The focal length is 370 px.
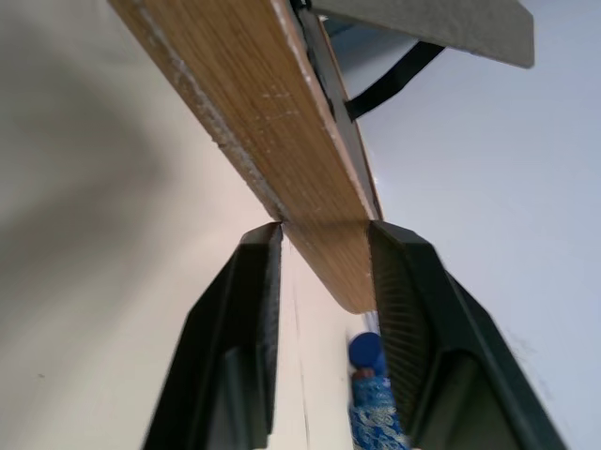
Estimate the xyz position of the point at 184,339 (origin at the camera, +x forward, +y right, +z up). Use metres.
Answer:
(0.063, -0.019, -0.020)

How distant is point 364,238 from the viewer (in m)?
0.10

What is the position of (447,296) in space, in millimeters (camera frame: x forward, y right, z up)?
(63, 26, -12)

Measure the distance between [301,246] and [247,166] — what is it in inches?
1.26

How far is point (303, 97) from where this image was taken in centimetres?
7.2

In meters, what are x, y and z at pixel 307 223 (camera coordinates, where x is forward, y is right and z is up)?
(0.098, 0.003, 0.000)

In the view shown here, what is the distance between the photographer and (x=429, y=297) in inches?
2.48

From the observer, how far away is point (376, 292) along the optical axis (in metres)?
0.09

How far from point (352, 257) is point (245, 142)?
49mm

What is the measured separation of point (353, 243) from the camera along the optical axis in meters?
0.10

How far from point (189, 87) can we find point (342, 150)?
0.113ft

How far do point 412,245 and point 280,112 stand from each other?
0.04 metres

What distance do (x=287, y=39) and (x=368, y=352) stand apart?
0.42 m

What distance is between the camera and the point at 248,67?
68 millimetres

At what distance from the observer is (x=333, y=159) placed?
8.2cm

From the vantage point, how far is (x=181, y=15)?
62 mm

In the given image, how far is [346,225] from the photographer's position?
9.8 centimetres

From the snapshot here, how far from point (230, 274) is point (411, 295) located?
1.31 inches

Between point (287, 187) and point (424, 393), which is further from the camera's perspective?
point (287, 187)
